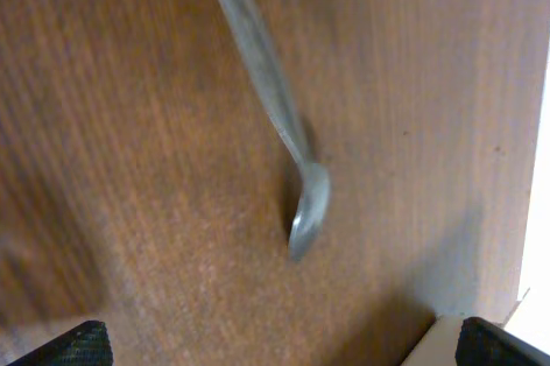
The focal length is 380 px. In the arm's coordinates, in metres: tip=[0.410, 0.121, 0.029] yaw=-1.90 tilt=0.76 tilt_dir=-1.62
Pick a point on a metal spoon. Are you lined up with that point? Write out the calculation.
Metal spoon: pixel (258, 60)
Going straight down, the gripper lands at: (197, 282)
Error right in the image ≈ 0.025 m
Error up in the image ≈ 0.071 m
Image right, in the arm's axes = (cos(yaw), sin(yaw)) = (cos(-1.90), sin(-1.90)) = (-0.323, -0.946)
Image up, in the arm's axes = (-sin(yaw), cos(yaw)) = (0.946, -0.323)
Move = error right × image right + error up × image up = 0.025 × (-0.323, -0.946) + 0.071 × (0.946, -0.323) = (0.059, -0.047) m
New position = tip + move = (0.410, 0.121) + (0.059, -0.047) = (0.469, 0.074) m
Length of the move = √(0.059² + (-0.047)²) = 0.075 m
Lined up (within 0.02 m)? 0.075 ≥ 0.02, so no
